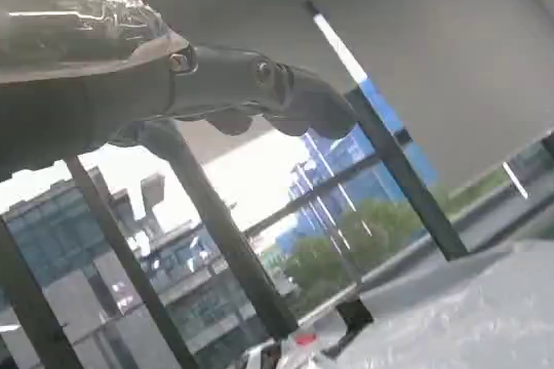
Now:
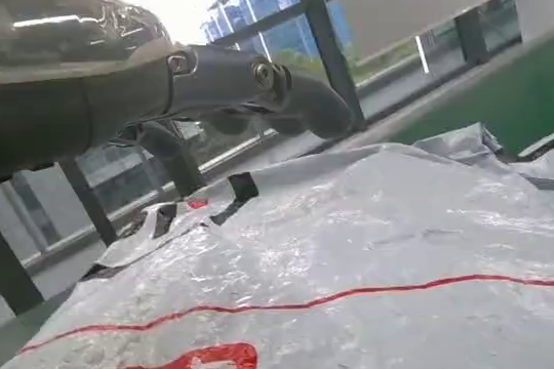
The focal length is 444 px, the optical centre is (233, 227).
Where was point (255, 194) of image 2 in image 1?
[370, 320]
